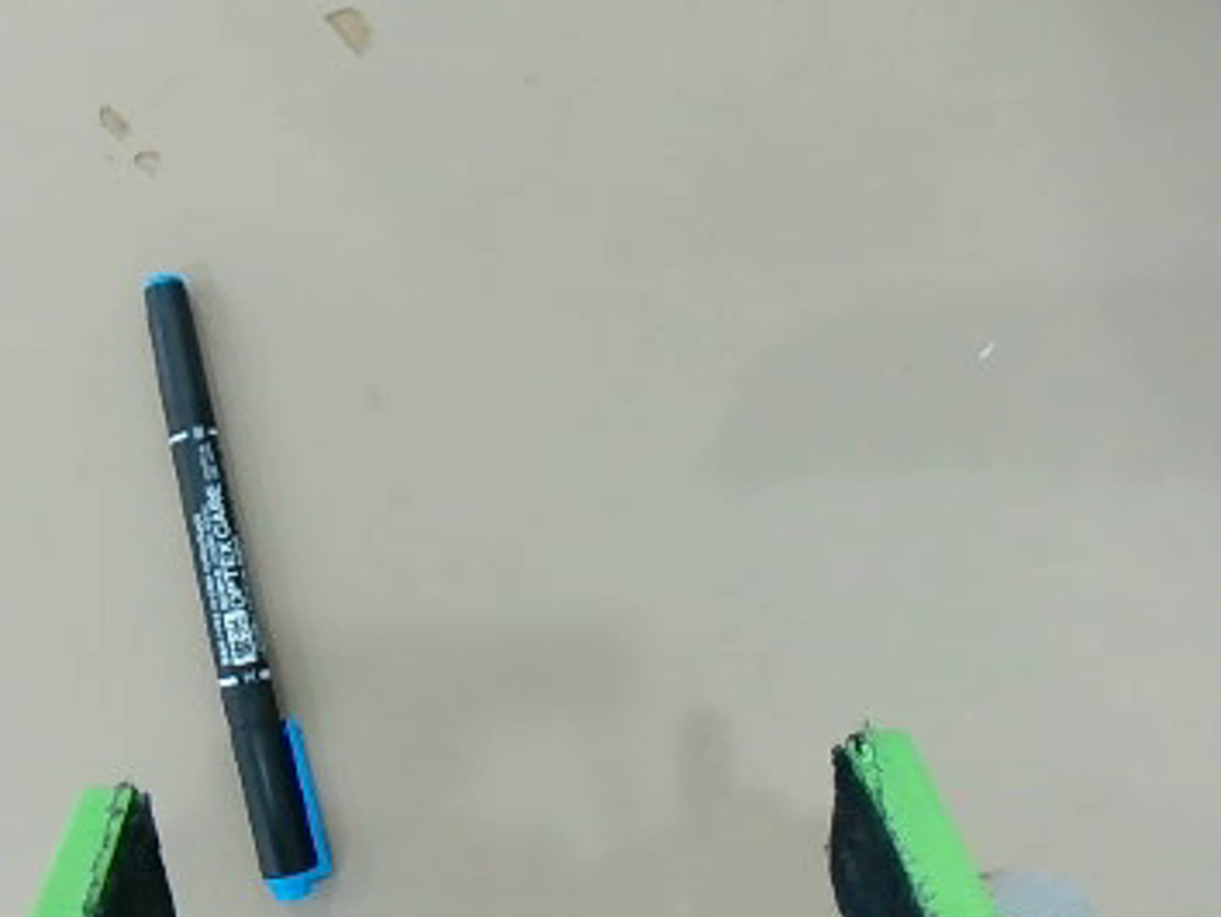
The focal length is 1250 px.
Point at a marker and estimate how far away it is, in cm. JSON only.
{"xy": [270, 742], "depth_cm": 24.4}
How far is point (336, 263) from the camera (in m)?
0.261
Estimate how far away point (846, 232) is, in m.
0.244
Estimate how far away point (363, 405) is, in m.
0.257
